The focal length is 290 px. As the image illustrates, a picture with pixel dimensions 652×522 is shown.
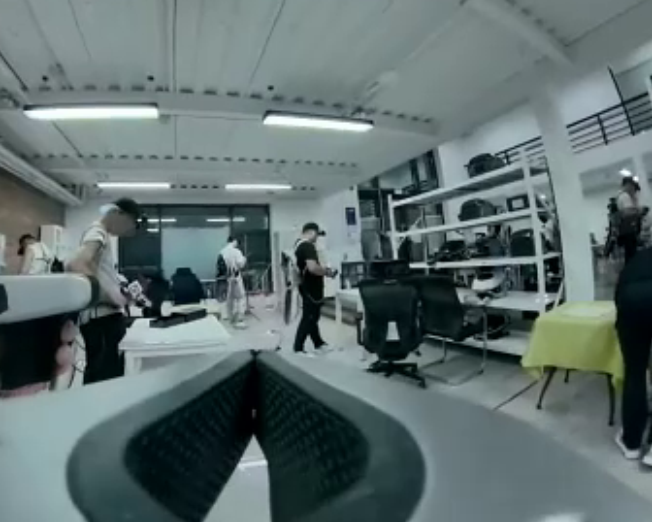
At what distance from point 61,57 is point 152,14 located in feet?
3.38

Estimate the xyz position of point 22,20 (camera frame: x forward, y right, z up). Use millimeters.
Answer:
(948, -2142, 1696)

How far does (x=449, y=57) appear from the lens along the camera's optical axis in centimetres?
240.2

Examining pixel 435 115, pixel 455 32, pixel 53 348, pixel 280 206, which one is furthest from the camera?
pixel 280 206

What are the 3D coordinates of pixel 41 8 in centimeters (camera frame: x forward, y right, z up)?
(95.2, -191.4, 171.5)

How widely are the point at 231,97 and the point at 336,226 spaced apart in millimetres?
2992

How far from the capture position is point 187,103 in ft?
8.16

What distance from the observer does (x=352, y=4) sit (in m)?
1.69

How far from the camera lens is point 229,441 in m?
0.10

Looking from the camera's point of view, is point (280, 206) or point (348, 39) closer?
point (348, 39)

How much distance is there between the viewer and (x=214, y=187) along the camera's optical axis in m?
4.66

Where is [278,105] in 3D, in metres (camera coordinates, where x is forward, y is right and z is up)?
(2.914, -0.480, 1.706)

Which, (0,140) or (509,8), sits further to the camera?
(0,140)

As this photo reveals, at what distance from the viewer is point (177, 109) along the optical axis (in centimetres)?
245.6

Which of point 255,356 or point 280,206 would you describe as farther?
point 280,206

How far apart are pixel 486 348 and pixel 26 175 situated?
6.05 m

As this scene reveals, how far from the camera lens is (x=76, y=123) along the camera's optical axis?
248.0 cm

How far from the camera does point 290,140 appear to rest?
3967mm

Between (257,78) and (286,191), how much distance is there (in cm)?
256.3

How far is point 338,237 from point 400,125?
7.330 ft

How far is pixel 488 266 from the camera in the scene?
10.336 feet

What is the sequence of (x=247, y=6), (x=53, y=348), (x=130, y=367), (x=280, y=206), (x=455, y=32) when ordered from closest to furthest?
(x=53, y=348) < (x=130, y=367) < (x=247, y=6) < (x=455, y=32) < (x=280, y=206)

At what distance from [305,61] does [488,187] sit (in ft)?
7.72
